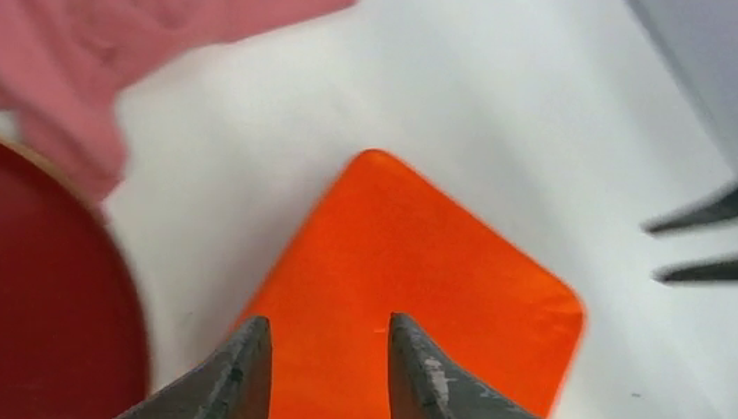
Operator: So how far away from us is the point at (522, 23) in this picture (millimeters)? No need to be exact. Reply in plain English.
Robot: It's 540 millimetres away.
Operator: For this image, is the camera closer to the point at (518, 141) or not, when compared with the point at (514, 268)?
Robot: no
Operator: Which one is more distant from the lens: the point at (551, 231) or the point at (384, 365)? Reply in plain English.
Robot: Farther: the point at (551, 231)
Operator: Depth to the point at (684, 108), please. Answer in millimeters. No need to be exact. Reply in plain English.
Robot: Looks like 588 millimetres.
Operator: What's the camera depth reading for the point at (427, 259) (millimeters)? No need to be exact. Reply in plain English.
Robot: It's 357 millimetres away.
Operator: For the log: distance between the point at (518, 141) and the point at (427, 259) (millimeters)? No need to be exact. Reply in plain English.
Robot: It comes to 183 millimetres.
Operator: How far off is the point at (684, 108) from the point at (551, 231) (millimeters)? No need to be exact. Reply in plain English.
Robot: ~217 millimetres
